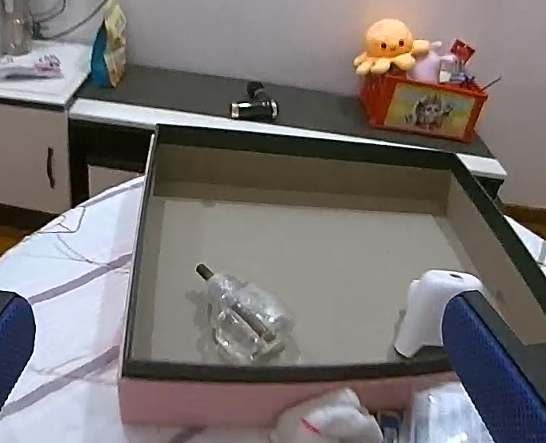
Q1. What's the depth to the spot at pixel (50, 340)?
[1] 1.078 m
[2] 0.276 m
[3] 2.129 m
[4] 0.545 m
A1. 2

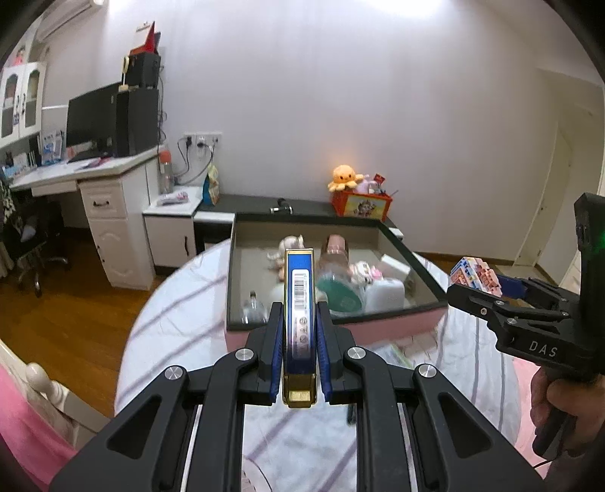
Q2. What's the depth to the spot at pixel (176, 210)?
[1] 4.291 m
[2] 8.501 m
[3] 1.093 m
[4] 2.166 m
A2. 3

